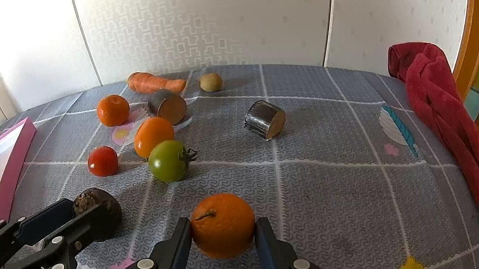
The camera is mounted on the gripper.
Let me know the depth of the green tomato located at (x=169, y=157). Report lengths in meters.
About 0.159 meters from the camera.
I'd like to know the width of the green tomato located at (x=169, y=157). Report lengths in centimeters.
Best guess: 3.3 centimeters.
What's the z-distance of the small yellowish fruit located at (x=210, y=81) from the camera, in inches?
The depth is 9.9 inches.
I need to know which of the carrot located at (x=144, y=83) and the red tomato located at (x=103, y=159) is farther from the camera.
The carrot is the farther one.
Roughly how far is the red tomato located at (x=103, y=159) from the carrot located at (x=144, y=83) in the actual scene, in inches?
Looks like 5.4 inches.
